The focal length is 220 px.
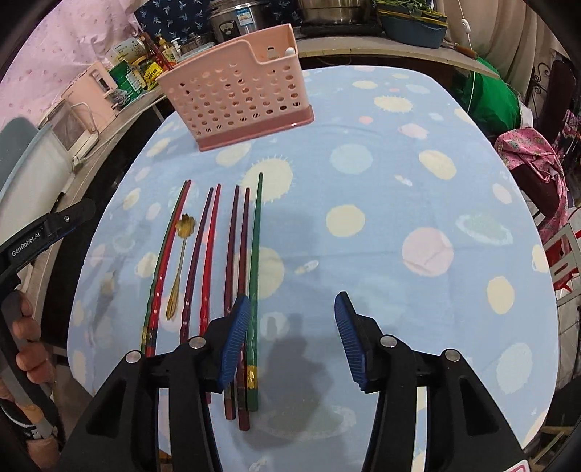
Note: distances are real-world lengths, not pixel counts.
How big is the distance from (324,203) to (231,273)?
109 mm

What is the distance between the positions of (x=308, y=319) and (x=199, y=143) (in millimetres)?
301

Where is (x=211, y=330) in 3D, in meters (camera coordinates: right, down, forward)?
(-0.034, 0.036, 0.086)

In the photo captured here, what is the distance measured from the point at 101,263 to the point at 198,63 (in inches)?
12.60

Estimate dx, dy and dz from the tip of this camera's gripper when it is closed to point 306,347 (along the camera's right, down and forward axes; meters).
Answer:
(0.010, 0.041, 0.028)

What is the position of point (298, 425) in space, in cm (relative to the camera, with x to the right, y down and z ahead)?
(0.5, 13.6, 12.8)

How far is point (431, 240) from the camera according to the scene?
169 millimetres

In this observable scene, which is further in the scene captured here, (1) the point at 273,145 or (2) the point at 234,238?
(1) the point at 273,145

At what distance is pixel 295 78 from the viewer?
226 millimetres

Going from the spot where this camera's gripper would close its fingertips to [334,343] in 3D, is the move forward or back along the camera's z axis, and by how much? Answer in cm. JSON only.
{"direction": "forward", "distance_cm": 2.5}

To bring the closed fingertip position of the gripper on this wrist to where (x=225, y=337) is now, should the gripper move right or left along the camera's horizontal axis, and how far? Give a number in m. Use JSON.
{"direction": "left", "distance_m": 0.027}

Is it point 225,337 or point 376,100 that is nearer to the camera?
point 225,337

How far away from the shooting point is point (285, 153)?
0.259m

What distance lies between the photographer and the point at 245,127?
0.283m

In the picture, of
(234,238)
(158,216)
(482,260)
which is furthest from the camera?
(158,216)

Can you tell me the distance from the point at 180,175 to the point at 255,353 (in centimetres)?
27.3

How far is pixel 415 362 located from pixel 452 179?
21.5 centimetres

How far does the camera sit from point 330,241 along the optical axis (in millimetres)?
193

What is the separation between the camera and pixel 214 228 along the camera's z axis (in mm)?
231

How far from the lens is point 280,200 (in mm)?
227

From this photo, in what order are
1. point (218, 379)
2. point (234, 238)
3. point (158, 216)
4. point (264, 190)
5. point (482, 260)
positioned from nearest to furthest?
point (218, 379)
point (482, 260)
point (234, 238)
point (264, 190)
point (158, 216)

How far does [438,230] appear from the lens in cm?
17.2

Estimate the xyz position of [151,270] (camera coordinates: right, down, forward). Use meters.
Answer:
(-0.165, 0.031, 0.227)

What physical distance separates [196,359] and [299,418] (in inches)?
4.57

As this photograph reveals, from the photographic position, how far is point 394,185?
0.668 ft

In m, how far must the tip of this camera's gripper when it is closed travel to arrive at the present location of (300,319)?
0.046

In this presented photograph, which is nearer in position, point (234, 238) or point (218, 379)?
point (218, 379)
